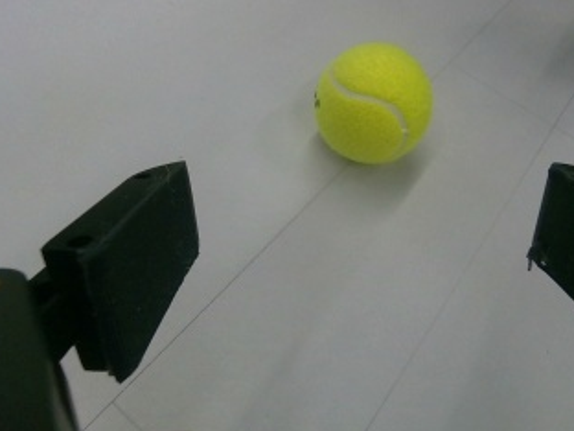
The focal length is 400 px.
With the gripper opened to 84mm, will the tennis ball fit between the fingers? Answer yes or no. yes
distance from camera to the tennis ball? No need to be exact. Its depth is about 198mm.
